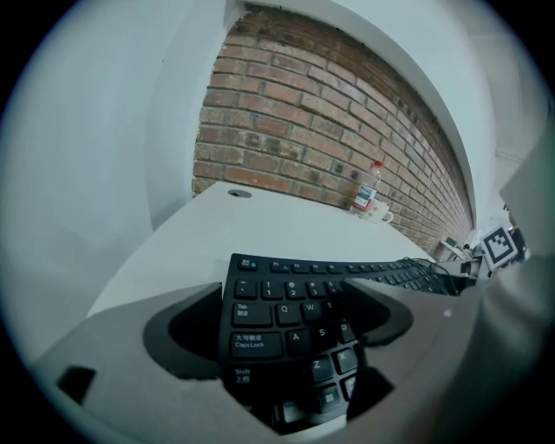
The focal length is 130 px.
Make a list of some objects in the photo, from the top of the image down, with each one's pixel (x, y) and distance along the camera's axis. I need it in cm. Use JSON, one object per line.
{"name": "clear plastic bottle", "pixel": [366, 192], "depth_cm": 41.2}
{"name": "white mug", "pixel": [376, 211], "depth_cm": 45.2}

